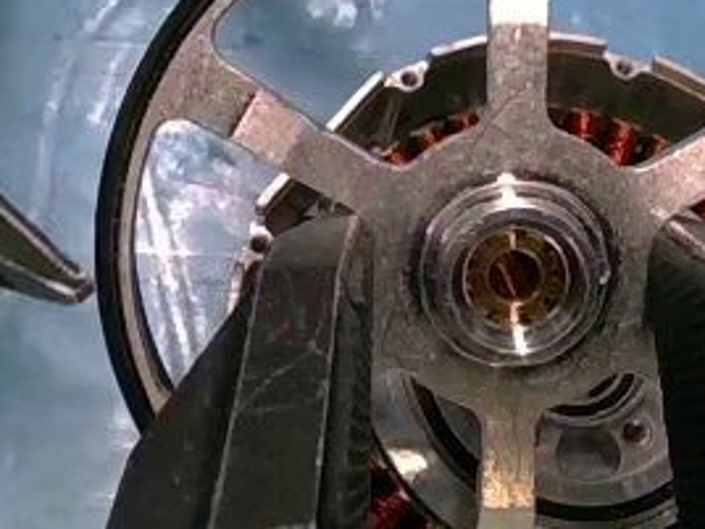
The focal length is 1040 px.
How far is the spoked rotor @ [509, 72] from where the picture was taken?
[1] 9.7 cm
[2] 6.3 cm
1
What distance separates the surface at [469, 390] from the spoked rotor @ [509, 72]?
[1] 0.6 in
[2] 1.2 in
2
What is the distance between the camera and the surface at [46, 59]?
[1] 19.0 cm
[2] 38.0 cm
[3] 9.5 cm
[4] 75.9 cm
1
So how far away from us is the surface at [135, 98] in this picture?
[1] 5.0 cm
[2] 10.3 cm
2
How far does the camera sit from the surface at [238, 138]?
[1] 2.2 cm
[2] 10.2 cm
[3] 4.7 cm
2
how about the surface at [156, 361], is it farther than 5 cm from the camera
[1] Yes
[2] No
1
